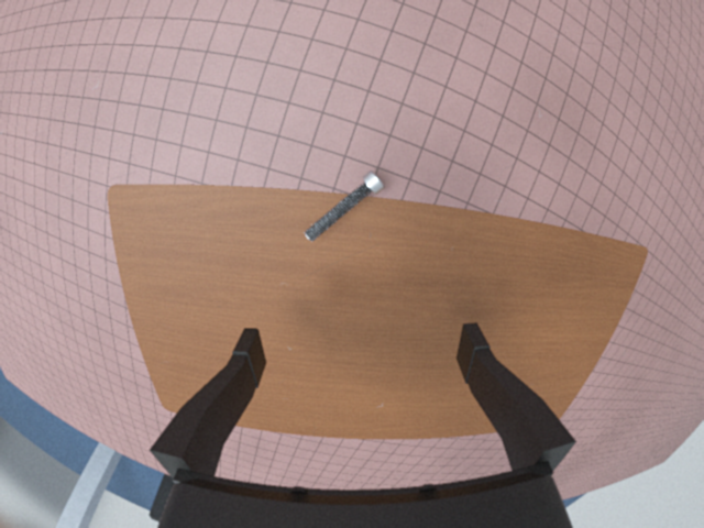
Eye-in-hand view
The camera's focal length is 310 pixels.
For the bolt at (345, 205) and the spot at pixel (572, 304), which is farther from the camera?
The spot at pixel (572, 304).
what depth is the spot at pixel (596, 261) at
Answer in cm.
Approximately 19.1cm.
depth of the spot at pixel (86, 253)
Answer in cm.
Approximately 18.0cm.
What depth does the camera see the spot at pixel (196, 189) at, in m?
Approximately 0.166m.
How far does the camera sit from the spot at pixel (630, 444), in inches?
Approximately 14.4in.
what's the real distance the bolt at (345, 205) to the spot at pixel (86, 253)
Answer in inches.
Approximately 8.2in.
